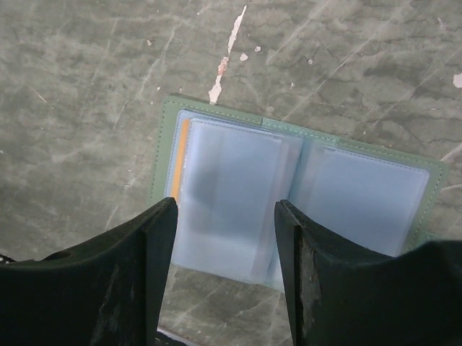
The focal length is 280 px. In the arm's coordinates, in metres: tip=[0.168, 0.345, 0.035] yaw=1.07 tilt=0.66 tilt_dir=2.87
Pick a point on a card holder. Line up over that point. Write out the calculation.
Card holder: at (227, 162)
Going straight down, the gripper lands at: (238, 189)
Gap right in the picture ≈ -0.007 m
Gap up in the picture ≈ 0.017 m
Picture right, in the arm's axes = (cos(yaw), sin(yaw)) = (cos(1.07), sin(1.07)) = (0.480, 0.877)
Picture up, in the arm's axes = (-sin(yaw), cos(yaw)) = (-0.877, 0.480)
Move = gap right × picture right + gap up × picture up = -0.007 × (0.480, 0.877) + 0.017 × (-0.877, 0.480) = (-0.018, 0.002) m
New position = tip + move = (0.168, 0.345) + (-0.018, 0.002) = (0.150, 0.347) m
Length of the move = √((-0.018)² + 0.002²) = 0.018 m
Lined up to begin with (within 0.02 m)? 0.018 < 0.02, so yes
